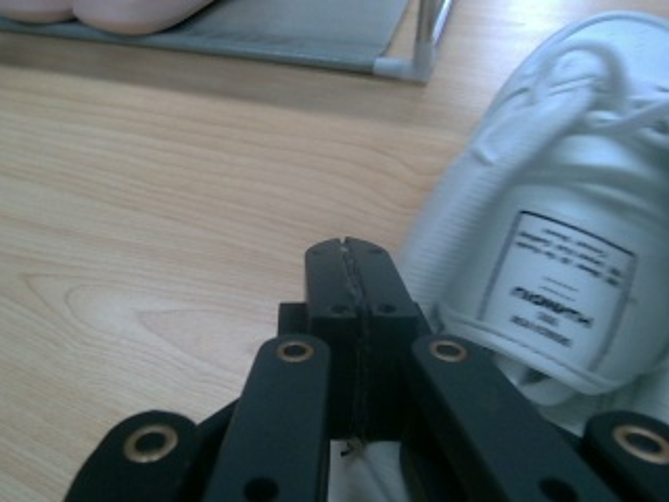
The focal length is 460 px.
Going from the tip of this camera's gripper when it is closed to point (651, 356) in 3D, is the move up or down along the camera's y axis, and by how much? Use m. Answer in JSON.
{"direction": "down", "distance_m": 0.023}

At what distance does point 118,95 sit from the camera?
307 mm

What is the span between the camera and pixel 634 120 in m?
0.14

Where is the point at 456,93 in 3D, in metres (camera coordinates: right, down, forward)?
(0.075, -0.098, 0.286)

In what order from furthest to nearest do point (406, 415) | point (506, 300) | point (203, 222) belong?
point (203, 222) > point (506, 300) > point (406, 415)

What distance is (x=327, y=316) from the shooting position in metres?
0.08

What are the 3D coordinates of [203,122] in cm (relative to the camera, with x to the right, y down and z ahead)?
(-8.4, -8.2, 28.5)

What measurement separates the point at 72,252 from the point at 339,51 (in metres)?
0.21

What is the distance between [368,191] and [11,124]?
25.2 cm

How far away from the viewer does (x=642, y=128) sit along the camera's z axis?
145 millimetres

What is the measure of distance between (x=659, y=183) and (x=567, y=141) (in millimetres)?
29

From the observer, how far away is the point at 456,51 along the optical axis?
312mm

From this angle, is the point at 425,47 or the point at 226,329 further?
the point at 425,47

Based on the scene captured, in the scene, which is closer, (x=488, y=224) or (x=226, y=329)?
(x=488, y=224)

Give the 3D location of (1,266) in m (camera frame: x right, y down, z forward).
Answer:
(-0.176, 0.008, 0.227)

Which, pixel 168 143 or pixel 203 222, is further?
pixel 168 143

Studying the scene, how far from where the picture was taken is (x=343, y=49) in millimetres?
313

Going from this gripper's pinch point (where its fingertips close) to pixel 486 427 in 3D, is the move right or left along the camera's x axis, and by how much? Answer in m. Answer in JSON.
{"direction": "right", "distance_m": 0.018}

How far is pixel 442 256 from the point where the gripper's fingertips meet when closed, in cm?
3.2

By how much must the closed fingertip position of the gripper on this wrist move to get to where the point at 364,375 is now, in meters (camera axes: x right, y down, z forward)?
(0.004, 0.016, -0.031)

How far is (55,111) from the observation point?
0.30 m

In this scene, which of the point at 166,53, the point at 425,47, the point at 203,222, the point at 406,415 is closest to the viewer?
the point at 406,415

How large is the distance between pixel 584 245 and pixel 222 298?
147 mm

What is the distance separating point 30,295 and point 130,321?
0.191ft

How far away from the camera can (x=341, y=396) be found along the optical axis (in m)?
0.08

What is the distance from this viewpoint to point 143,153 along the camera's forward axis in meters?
0.27

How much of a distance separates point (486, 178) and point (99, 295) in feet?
0.60
